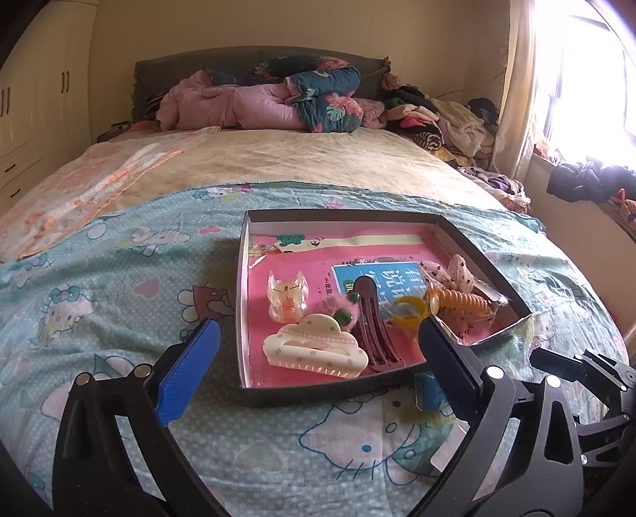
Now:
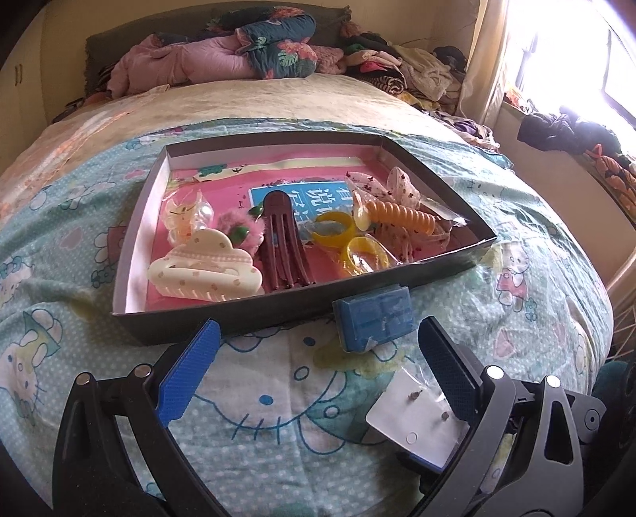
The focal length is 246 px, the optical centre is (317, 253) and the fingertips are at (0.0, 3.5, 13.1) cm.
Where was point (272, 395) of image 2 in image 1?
[371, 444]
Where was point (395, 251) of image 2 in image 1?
[455, 330]
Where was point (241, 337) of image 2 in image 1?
[345, 401]
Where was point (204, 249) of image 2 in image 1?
[316, 330]
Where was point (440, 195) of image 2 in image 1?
[487, 276]
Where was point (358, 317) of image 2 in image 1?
[437, 387]
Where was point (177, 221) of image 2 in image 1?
[281, 299]
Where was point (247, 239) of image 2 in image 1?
[350, 323]
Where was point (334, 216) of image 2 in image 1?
[408, 300]
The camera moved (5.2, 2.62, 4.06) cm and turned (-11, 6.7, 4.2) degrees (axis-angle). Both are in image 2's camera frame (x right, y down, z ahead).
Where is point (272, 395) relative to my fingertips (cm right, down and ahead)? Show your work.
In image 1: (371, 444)
Lens distortion: too large to triangulate
Estimated depth ~ 11.3 cm
Right of the camera ~ -2.4 cm
Down from the camera ~ 7.6 cm
Offset = (right, down, depth) - fingertips = (-2.4, 7.6, 11.3) - (0.0, 3.5, 13.1) = (-2.4, 4.1, -1.8) cm
Between the fingers? no
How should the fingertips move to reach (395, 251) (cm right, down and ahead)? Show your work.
In image 1: (455, 330)
Lens distortion: too large to triangulate
Estimated depth ~ 19.2 cm
Right of the camera ~ 6.3 cm
Down from the camera ~ -0.2 cm
Offset = (right, down, depth) - fingertips = (6.3, -0.2, 19.2) - (0.0, 3.5, 13.1) = (6.3, -3.7, 6.1) cm
Between the fingers? no
